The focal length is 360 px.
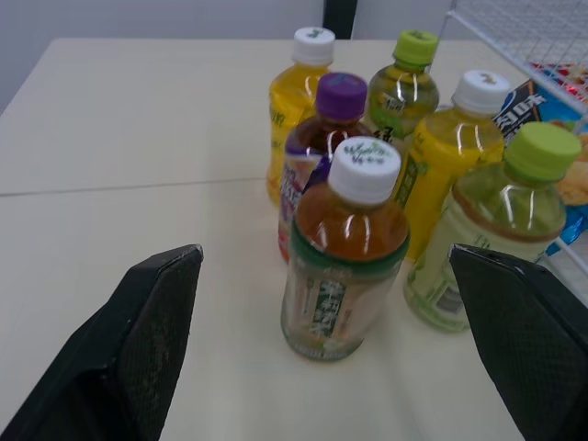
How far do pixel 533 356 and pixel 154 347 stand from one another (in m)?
0.072

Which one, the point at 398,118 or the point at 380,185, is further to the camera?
the point at 398,118

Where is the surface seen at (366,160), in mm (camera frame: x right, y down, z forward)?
(32, -27, 161)

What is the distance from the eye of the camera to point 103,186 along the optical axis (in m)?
0.361

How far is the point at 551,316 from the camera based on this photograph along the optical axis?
6.4 cm

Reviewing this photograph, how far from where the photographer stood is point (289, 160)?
234 mm

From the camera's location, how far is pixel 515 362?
7.3 cm

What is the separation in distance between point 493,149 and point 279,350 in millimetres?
198

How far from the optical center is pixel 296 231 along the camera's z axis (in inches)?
7.30

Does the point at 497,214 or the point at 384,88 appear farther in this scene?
the point at 384,88

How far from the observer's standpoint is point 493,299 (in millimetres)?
81

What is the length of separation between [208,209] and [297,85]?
14.5cm

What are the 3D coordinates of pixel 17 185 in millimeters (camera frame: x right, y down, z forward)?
(-273, -35, 353)

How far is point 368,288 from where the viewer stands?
18.6 cm

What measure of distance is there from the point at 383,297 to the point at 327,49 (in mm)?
175

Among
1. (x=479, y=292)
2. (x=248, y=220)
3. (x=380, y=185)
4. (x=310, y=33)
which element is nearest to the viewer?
(x=479, y=292)

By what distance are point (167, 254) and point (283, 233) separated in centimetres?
19.4

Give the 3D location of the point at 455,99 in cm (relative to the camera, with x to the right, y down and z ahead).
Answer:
(10.5, -7.9, 23.5)

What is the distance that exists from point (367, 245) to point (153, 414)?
0.124 meters

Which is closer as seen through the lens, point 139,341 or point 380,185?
point 139,341

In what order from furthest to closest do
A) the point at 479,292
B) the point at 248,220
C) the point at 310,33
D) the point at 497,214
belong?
the point at 248,220 → the point at 310,33 → the point at 497,214 → the point at 479,292

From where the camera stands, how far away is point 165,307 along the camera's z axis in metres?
0.074

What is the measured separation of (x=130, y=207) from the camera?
0.343 m
